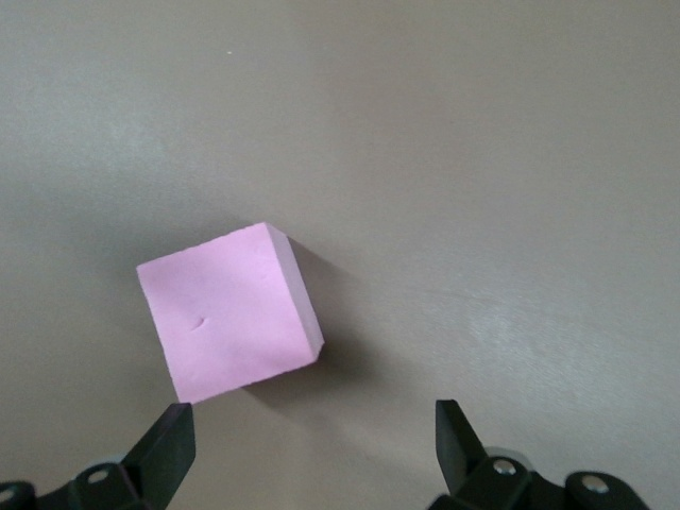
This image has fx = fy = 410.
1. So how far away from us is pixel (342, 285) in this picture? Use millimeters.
231 millimeters
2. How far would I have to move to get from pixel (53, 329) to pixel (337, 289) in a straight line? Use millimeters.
165 millimeters
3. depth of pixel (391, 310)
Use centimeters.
22.9 centimeters
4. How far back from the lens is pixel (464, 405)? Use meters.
0.224 meters
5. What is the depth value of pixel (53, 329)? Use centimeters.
23.4 centimeters
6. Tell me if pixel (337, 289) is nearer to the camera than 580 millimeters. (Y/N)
Y
